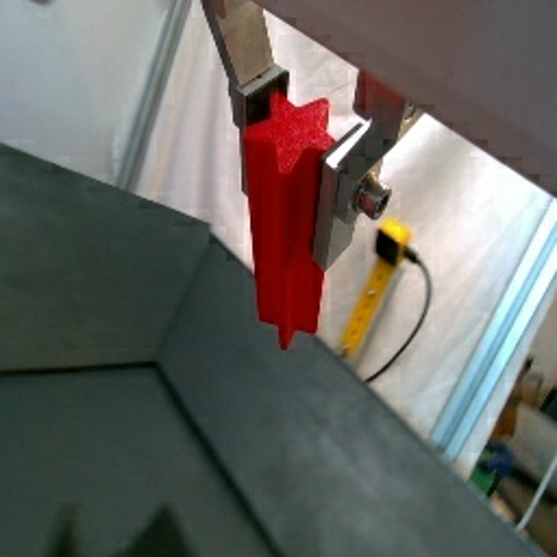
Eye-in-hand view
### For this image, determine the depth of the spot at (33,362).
40.0cm, roughly.

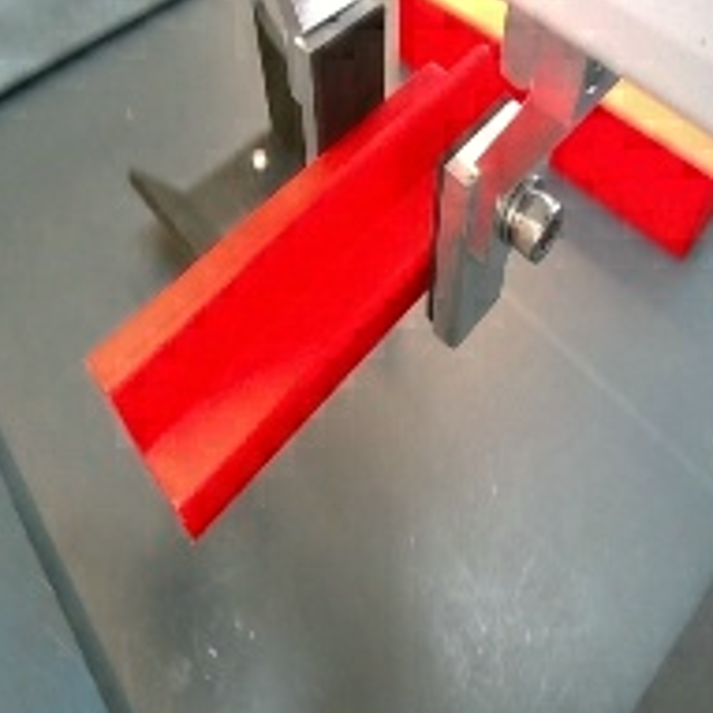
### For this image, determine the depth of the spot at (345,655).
24.7cm, roughly.

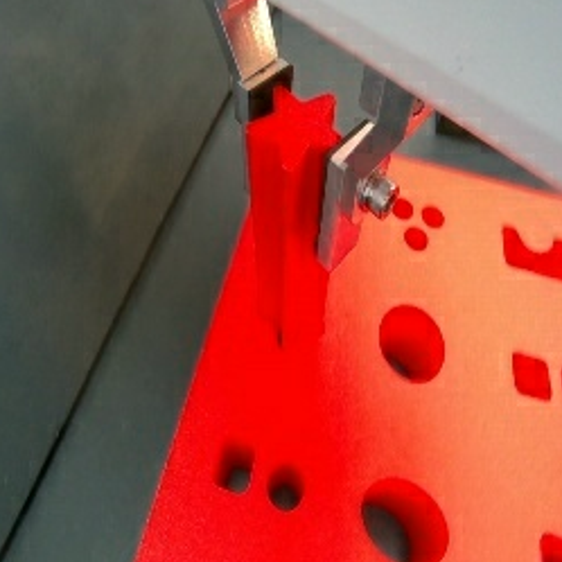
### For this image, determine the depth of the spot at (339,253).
13.1cm, roughly.

